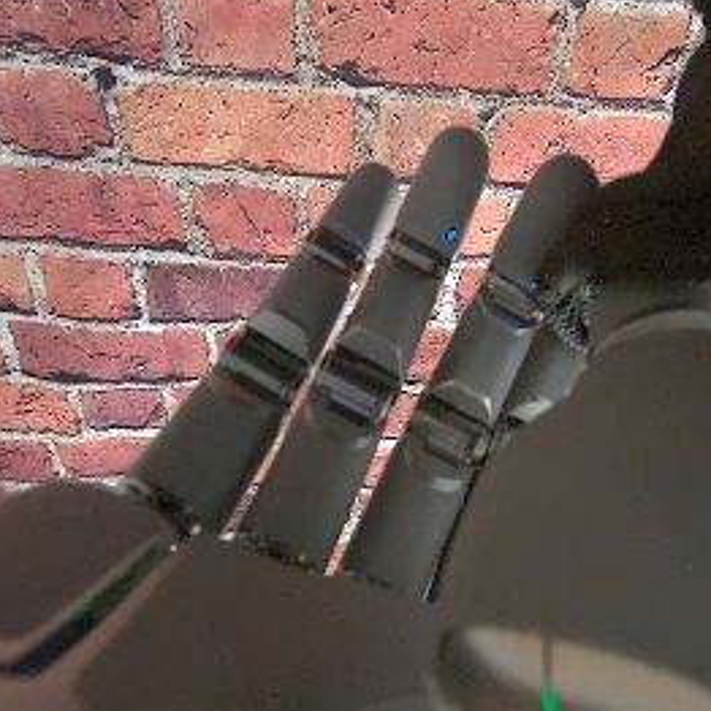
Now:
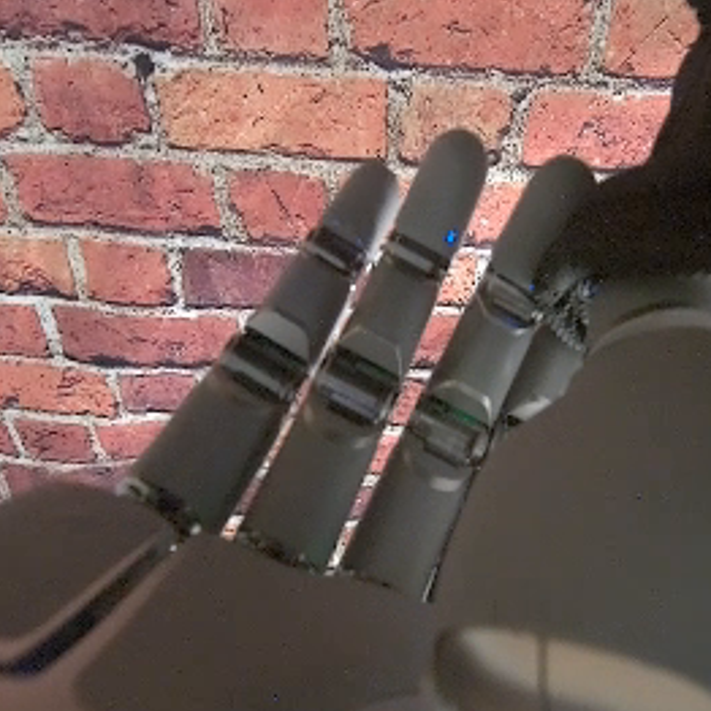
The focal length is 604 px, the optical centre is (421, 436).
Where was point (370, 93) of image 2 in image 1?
[338, 110]
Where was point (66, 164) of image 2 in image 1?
[23, 177]
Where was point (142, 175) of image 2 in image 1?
[103, 188]
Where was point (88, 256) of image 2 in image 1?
[47, 270]
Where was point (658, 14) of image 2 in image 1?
[620, 38]
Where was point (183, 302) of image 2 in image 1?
[148, 316]
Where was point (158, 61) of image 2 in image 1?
[120, 74]
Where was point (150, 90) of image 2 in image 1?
[111, 104]
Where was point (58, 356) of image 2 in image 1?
[15, 373]
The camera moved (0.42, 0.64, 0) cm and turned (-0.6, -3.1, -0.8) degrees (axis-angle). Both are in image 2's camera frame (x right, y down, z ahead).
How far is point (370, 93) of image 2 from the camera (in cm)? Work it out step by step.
Same point in image 1: (338, 110)
Lens distortion: small, but non-square pixels can throw off triangulation
Depth by eye ~ 48.2 cm
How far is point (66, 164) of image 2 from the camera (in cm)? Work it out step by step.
Same point in image 1: (23, 177)
Lens distortion: small, but non-square pixels can throw off triangulation
Depth by eye ~ 51.7 cm
